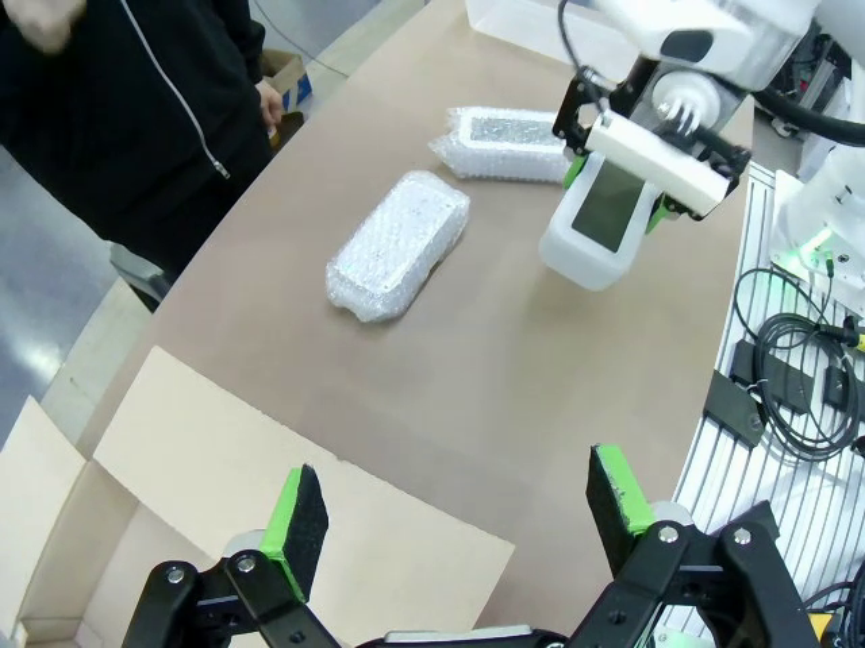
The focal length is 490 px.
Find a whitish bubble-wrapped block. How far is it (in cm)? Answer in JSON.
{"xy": [399, 247], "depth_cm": 48.0}
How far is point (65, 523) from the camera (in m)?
0.34
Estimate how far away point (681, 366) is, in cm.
47.0
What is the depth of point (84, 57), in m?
0.38
